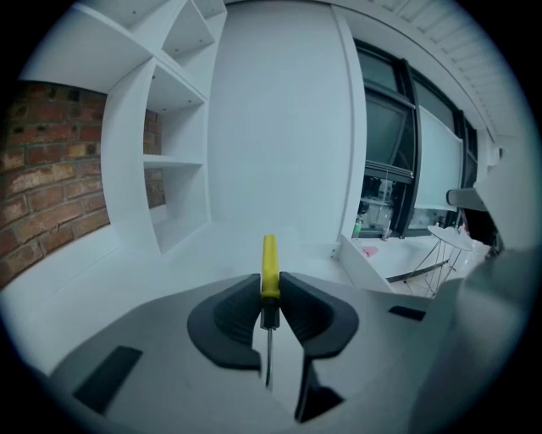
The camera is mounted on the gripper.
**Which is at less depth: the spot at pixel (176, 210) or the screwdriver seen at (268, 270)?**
screwdriver seen at (268, 270)

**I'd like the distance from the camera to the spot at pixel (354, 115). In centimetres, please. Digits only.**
57.7

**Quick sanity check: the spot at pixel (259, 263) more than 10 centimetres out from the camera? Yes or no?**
Yes.

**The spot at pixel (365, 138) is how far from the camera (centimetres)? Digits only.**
61.2

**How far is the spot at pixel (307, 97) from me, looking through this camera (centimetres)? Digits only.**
57.3

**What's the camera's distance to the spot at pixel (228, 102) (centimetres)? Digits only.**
59.9

